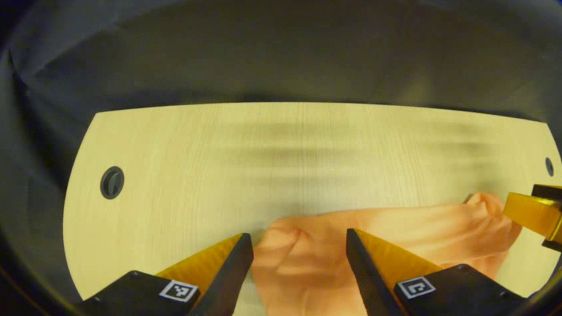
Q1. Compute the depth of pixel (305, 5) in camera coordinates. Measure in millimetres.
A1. Somewhere near 185 millimetres.

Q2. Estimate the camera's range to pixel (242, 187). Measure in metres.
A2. Somewhere near 0.317 metres.

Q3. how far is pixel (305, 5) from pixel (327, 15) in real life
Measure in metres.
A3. The distance is about 0.030 metres.

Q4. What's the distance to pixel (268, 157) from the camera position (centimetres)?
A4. Looks like 33.8 centimetres.

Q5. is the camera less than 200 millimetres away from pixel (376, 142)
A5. No

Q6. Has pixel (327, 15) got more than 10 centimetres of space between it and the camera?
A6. Yes

